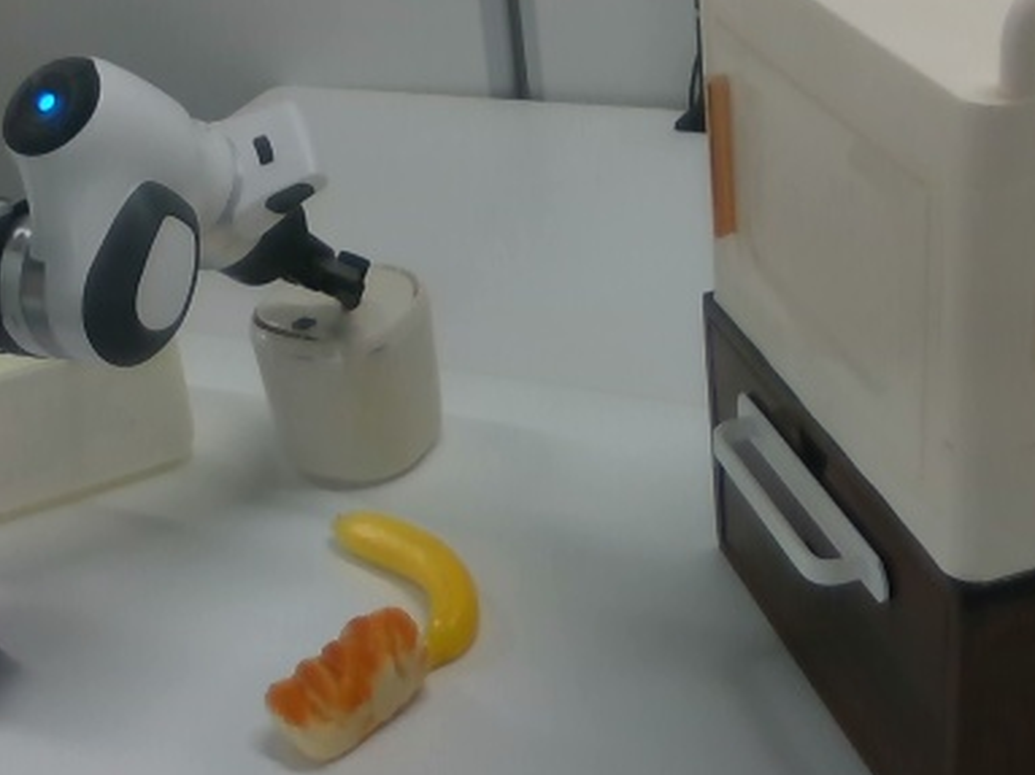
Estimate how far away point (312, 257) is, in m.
1.160
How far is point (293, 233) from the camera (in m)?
1.136
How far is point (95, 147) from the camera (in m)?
0.958
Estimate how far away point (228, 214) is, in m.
1.064
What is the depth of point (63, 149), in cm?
95.3
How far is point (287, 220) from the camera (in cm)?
112.8
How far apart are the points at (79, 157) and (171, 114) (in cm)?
7.8
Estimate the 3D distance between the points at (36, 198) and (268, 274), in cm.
20.9
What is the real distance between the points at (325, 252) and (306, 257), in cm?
1.8
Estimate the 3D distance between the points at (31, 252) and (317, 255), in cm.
24.0
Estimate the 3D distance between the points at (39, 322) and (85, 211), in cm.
7.5
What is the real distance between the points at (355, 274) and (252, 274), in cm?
7.8
